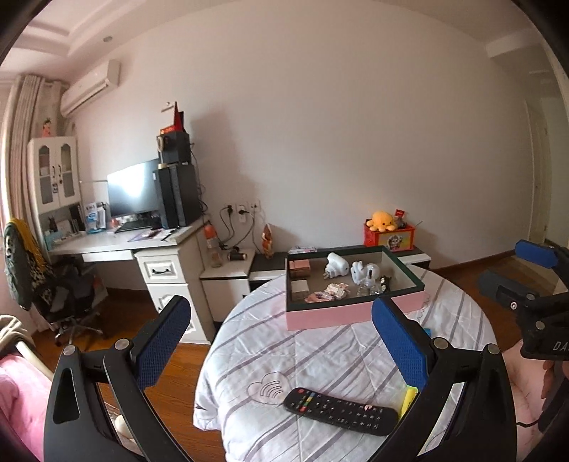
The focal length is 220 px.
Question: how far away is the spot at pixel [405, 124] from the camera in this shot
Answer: 4.2 feet

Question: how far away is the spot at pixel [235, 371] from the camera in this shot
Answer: 0.9 feet

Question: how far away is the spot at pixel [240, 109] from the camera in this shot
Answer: 4.2 feet

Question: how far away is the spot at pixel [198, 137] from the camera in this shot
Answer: 4.4 feet

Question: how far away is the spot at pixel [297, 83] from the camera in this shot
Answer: 4.1 feet

